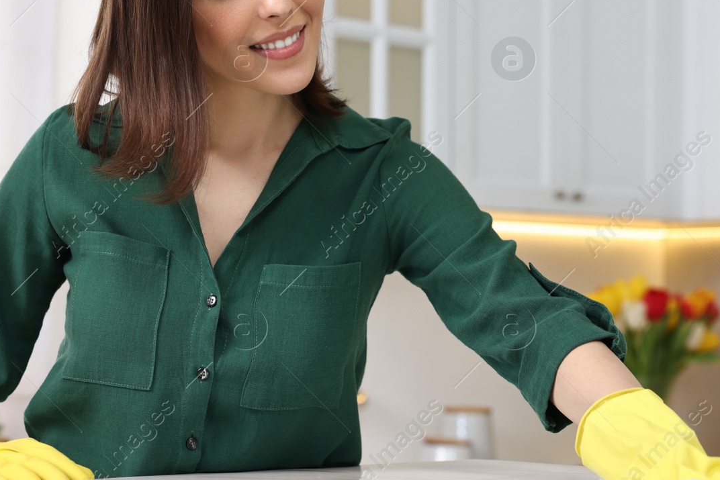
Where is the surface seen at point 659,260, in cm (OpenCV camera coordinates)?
(90, 6, 337)

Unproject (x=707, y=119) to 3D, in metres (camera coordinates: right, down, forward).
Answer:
(0.92, -0.32, 2.94)

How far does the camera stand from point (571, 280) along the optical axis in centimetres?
316

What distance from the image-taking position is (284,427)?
114cm

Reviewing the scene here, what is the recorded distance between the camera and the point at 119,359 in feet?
3.72

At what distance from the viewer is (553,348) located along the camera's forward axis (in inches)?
39.3

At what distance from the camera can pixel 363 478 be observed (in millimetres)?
1038

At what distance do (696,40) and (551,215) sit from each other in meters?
0.63

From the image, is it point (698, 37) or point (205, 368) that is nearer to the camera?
point (205, 368)

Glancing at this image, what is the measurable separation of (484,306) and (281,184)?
27cm

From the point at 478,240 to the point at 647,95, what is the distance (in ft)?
6.37

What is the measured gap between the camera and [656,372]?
283 centimetres

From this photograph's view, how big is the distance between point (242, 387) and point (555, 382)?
316mm

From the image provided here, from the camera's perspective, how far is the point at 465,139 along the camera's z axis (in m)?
2.61

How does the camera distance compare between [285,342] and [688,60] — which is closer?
[285,342]

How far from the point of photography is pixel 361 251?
122 cm

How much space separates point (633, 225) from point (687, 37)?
538 millimetres

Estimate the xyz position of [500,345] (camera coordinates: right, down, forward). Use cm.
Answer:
(13, 10, 108)

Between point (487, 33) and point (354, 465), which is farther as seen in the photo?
point (487, 33)

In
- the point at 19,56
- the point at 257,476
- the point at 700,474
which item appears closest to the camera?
the point at 700,474

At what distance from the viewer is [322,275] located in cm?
118

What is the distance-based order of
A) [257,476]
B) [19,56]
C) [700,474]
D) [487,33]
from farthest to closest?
[487,33] → [19,56] → [257,476] → [700,474]

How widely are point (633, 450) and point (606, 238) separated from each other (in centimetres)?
239
